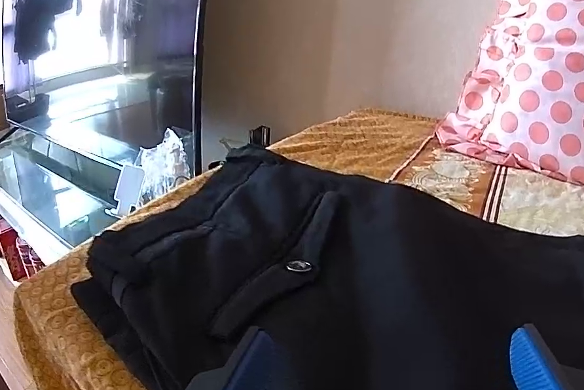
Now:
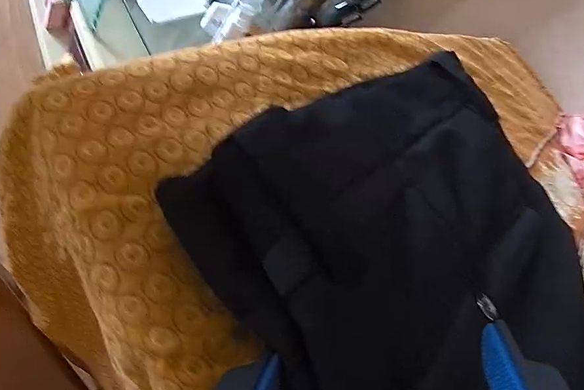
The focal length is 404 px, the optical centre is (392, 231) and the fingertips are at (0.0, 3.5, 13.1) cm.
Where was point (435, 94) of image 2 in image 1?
[234, 175]
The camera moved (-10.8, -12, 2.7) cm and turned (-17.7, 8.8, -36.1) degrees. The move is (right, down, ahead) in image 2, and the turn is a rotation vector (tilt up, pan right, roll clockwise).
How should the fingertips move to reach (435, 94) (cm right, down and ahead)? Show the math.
In image 1: (234, 175)
Lens distortion: small
Without the rotation = (234, 175) rotated by (17.7, -8.8, 36.1) degrees = (255, -91)
Shift in y = -91 − 94 = -185 px
Pixels from centre = -91 − 231 = -322 px
Depth = (focal length × move down − pixels from centre × move ahead) ÷ shift = (404 × (-12) − (-322) × 2.7) ÷ (-185) = (-4848 − (-869.4)) ÷ (-185) = -3978.6 ÷ (-185) = 21.5 cm
Right of the camera ≈ 2.4 cm
Down from the camera ≈ -7.6 cm
Offset = (right, down, depth) − fingertips = (2.4, -7.6, 21.5) − (0.0, 3.5, 13.1) = (2.4, -11.1, 8.4) cm
Would the fingertips close on that exact spot? no
